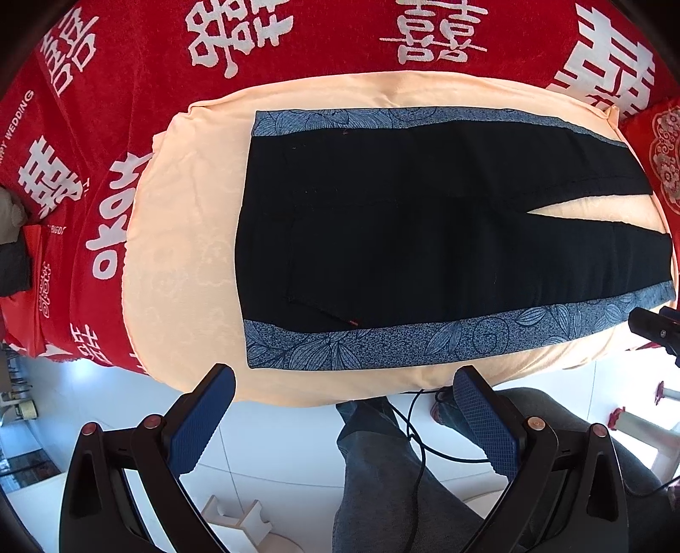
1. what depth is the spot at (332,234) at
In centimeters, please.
28.8 cm
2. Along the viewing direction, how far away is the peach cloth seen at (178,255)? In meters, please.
0.321 m
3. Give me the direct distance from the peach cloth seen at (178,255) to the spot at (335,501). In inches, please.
39.6 in
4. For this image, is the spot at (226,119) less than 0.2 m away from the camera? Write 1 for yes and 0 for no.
0
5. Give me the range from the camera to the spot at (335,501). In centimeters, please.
78.3 cm
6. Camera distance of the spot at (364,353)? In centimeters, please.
27.4 cm
